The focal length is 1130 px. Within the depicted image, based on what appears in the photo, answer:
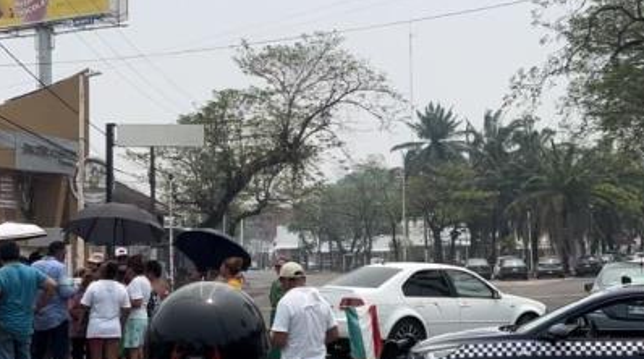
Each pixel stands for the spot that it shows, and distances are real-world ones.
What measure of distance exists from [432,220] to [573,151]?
1106cm

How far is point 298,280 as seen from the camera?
351 inches

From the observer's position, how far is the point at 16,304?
11245mm

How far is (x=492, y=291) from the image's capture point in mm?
17715

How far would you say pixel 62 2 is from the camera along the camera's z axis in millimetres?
50949

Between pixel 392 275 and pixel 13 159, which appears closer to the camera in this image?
pixel 392 275

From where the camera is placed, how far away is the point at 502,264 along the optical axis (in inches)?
2342

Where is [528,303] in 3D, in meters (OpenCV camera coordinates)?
(3.22, 1.94, 18.00)

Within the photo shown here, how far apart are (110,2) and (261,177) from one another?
10378 millimetres

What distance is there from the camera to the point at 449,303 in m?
17.2

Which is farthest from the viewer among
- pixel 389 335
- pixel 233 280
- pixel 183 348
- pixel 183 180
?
pixel 183 180

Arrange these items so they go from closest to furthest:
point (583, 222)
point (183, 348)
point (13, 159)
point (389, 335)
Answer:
point (183, 348) < point (389, 335) < point (13, 159) < point (583, 222)

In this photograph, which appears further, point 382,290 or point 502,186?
point 502,186

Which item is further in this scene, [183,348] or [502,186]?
[502,186]

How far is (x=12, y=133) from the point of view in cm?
4373

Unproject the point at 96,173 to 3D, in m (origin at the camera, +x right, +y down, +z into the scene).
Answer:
(-11.62, -0.29, 57.50)

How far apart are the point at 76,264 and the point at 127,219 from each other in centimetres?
3166

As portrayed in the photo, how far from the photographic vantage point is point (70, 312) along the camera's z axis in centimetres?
1334

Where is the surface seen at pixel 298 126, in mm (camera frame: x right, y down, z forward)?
(-978, -2171, 46749)

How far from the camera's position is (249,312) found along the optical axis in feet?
8.20

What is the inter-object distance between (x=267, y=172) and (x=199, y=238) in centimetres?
4309

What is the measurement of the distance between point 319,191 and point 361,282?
1375 inches

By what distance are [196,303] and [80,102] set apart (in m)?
45.5
